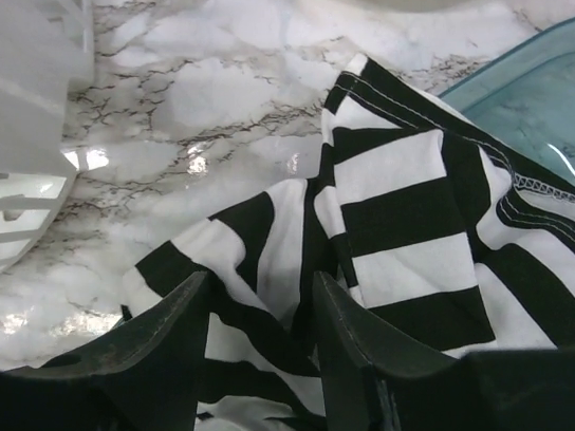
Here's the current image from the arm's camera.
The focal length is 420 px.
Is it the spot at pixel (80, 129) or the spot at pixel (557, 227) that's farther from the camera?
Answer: The spot at pixel (80, 129)
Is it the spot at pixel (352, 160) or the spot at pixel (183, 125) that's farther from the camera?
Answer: The spot at pixel (183, 125)
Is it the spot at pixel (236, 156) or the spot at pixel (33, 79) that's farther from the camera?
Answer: The spot at pixel (236, 156)
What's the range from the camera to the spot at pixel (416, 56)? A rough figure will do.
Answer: Approx. 27 centimetres
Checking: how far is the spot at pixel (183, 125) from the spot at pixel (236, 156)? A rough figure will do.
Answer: Approx. 4 centimetres
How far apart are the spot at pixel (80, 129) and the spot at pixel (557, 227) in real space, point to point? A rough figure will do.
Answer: Approx. 26 centimetres
